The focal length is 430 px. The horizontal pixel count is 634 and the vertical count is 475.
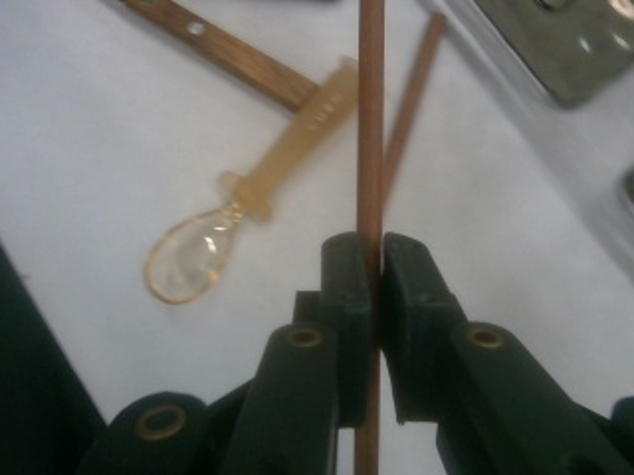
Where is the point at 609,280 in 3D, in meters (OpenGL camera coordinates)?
(0.129, -0.019, -0.185)

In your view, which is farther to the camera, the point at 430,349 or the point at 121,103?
the point at 121,103

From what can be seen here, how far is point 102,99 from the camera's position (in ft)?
0.658

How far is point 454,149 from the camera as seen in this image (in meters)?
0.196

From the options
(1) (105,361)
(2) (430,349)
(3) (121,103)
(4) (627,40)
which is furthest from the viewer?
(3) (121,103)

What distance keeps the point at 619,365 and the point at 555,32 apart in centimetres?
14.3

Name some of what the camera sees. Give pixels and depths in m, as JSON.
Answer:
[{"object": "brown chopstick", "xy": [371, 119], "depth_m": 0.093}]

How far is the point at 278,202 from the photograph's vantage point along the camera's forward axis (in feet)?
0.629

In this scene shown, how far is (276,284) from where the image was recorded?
18.6 cm

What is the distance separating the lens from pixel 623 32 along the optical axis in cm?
15.0

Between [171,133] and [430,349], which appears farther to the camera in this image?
[171,133]

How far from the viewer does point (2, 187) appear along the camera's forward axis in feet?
0.635

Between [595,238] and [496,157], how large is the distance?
0.187 ft

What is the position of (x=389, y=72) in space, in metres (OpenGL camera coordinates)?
(0.034, 0.078, -0.203)

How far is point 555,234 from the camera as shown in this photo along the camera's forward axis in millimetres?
189

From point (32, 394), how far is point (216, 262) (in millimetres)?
103

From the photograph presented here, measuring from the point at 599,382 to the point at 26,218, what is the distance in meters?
0.256

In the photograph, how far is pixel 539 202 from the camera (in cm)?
19.1
